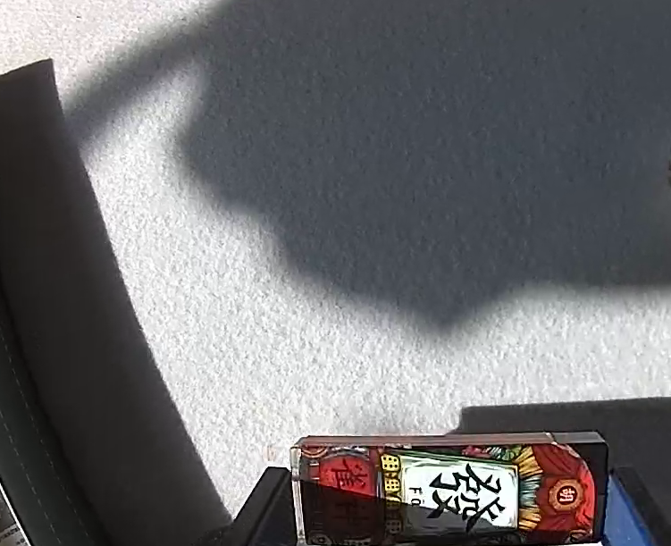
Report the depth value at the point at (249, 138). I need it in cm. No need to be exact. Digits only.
16

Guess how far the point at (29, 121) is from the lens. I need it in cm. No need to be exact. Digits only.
17

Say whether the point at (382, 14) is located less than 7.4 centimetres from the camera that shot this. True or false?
False

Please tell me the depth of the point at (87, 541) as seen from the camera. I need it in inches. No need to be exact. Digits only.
5

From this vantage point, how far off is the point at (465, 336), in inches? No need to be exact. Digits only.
6

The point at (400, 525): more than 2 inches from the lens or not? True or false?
True

